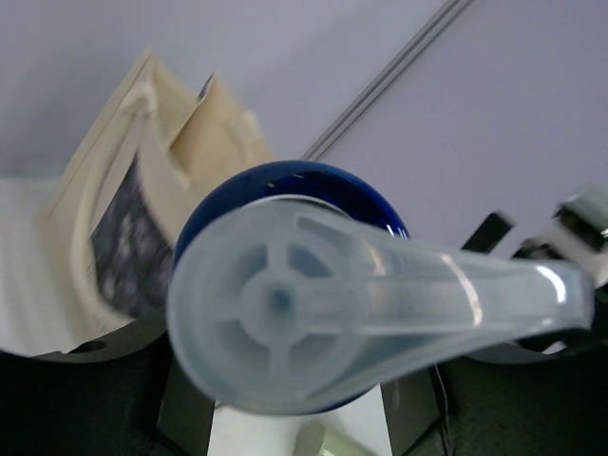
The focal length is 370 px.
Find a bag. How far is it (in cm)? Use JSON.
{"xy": [161, 144], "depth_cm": 34.7}
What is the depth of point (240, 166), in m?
0.460
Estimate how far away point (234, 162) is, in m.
0.461
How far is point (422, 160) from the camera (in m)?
0.824
